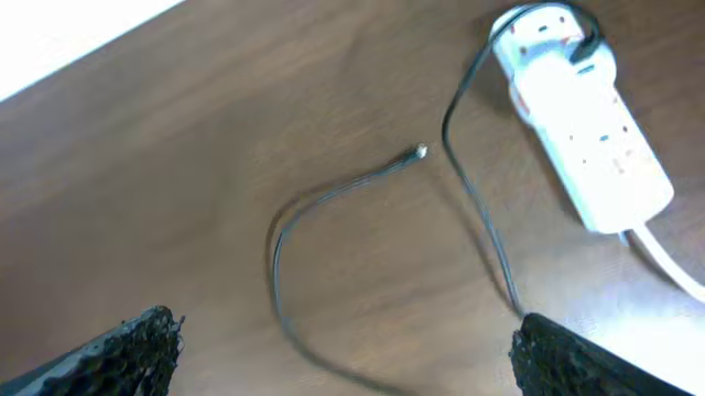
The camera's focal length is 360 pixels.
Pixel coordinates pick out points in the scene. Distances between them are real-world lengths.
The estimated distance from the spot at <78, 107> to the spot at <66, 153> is 2.3in.
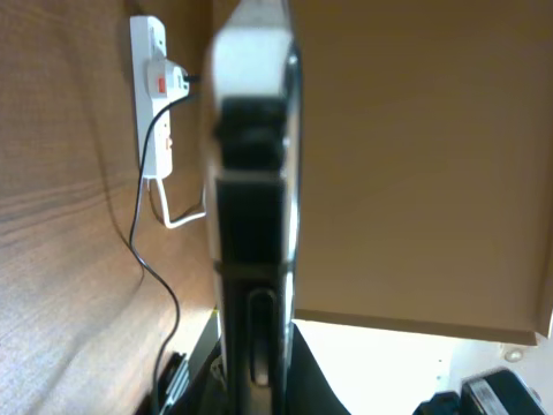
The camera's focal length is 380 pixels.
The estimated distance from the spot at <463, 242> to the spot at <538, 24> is 18.2in.
